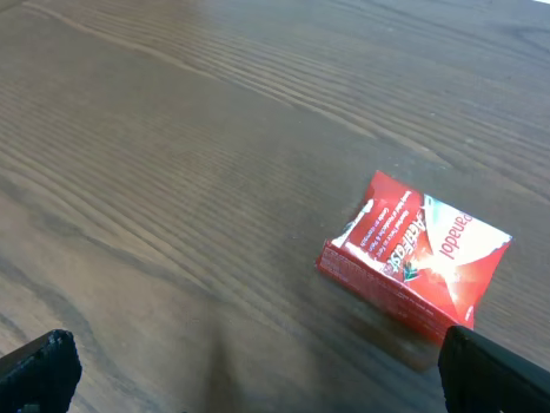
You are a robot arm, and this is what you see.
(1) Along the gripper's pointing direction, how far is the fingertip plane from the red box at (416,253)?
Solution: 103 millimetres
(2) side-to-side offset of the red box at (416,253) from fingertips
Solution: Right by 89 millimetres
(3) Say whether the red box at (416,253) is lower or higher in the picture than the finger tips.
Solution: Higher
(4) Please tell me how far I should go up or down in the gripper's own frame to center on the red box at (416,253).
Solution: Down by 37 millimetres
